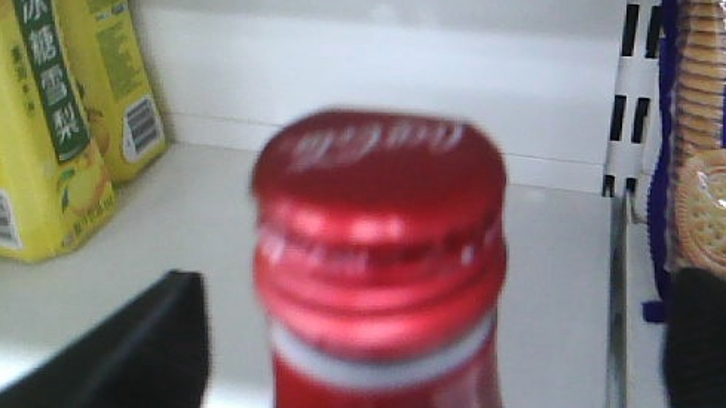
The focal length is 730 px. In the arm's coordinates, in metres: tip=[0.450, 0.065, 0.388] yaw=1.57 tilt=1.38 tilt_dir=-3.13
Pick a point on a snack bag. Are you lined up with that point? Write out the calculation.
Snack bag: at (37, 186)
Going straight down, the gripper lands at: (439, 321)
Error right in the image ≈ -0.185 m
Error up in the image ≈ 0.188 m
Image right, in the arm's axes = (cos(yaw), sin(yaw)) = (cos(1.57), sin(1.57)) = (0.001, 1.000)
Image up, in the arm's axes = (-sin(yaw), cos(yaw)) = (-1.000, 0.001)
Move = error right * image right + error up * image up = -0.185 * (0.001, 1.000) + 0.188 * (-1.000, 0.001) = (-0.188, -0.185) m
New position = tip + move = (0.450, 0.065) + (-0.188, -0.185) = (0.262, -0.120) m
Distance to move = sqrt((-0.188)^2 + (-0.185)^2) = 0.264 m
Lined up (within 0.02 m)? 0.264 >= 0.02, so no
